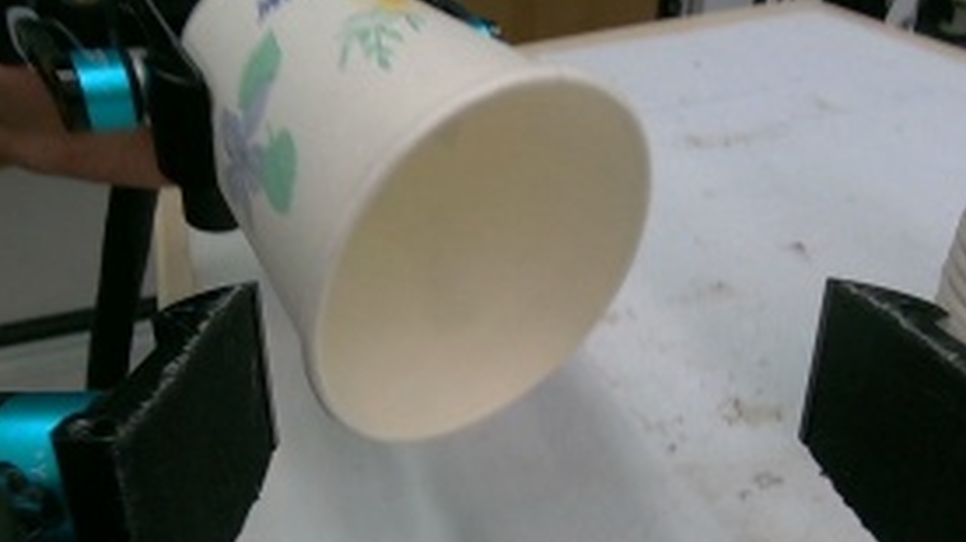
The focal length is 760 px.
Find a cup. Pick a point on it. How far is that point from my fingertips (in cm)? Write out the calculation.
Where the fingertips would meet: pixel (538, 414), depth ≈ 11.2 cm
Cup: pixel (435, 162), depth ≈ 11.3 cm
Ahead = object depth − fingertip depth = 11.3 − 11.2 = 0.1 cm
Right of the fingertips ≈ -1.5 cm
Down from the fingertips ≈ -3.7 cm
Straight-line distance = √(ahead² + right² + down²) = √(0.1² + (-1.5)² + (-3.7)²) = 4.0 cm
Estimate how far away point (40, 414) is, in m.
0.082
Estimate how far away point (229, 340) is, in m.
0.096
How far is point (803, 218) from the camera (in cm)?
35.8
